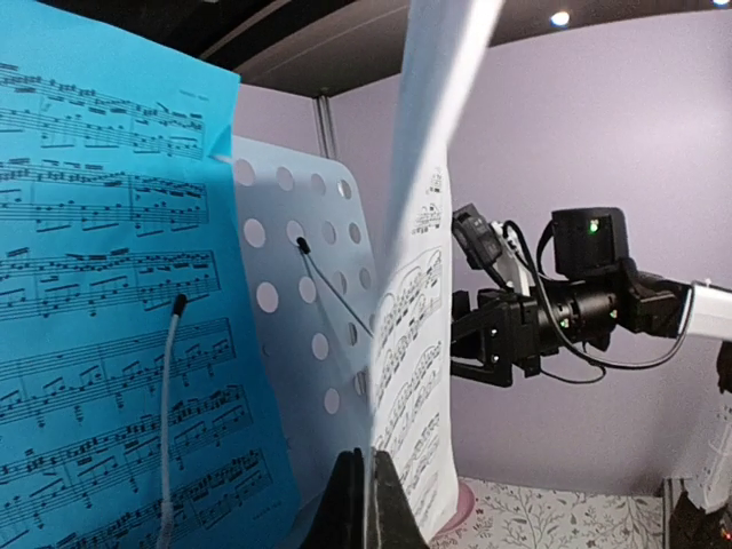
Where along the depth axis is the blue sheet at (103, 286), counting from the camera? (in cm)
15.1

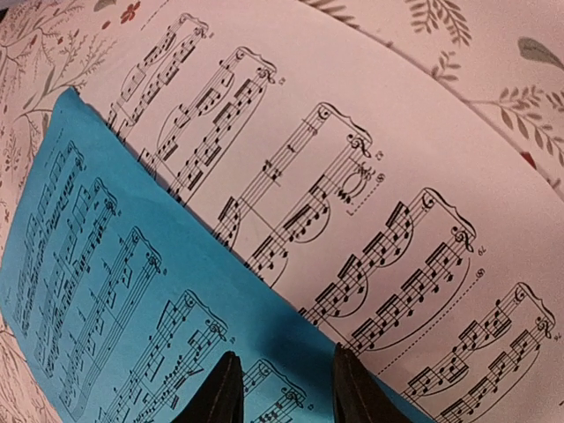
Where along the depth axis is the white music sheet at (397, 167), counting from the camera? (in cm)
9.3

